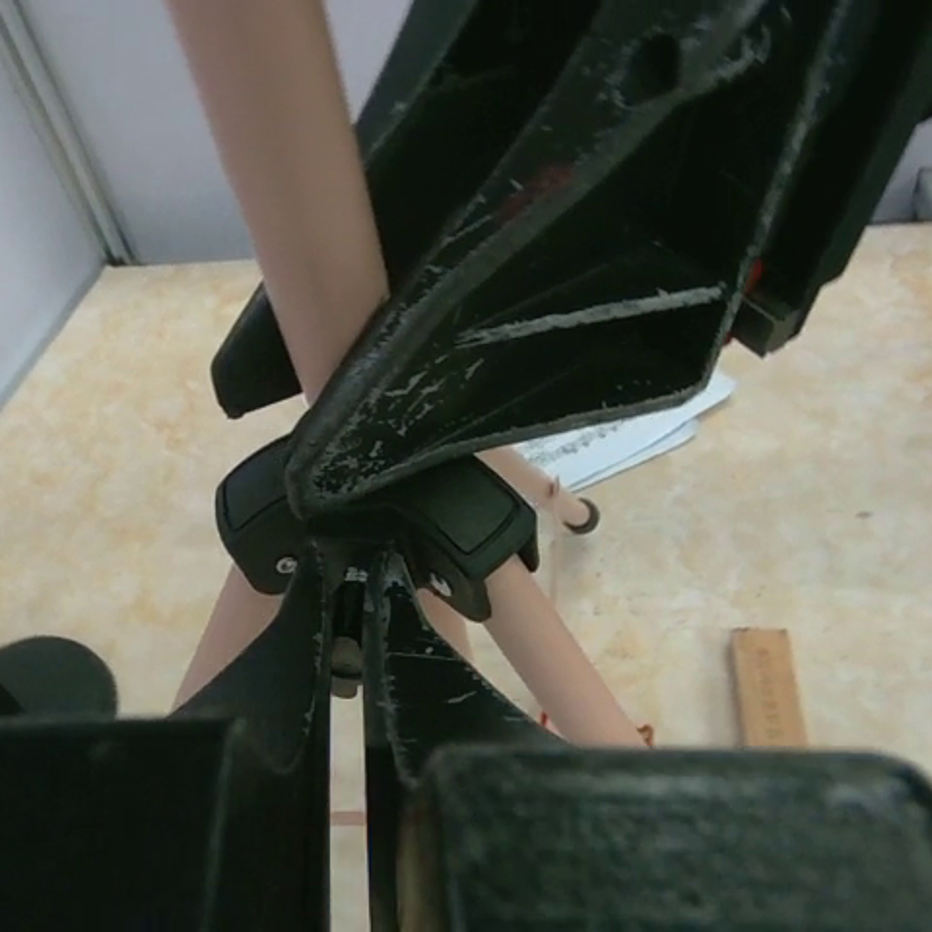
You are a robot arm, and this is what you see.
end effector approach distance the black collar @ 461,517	0.8 centimetres
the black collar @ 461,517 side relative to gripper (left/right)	right
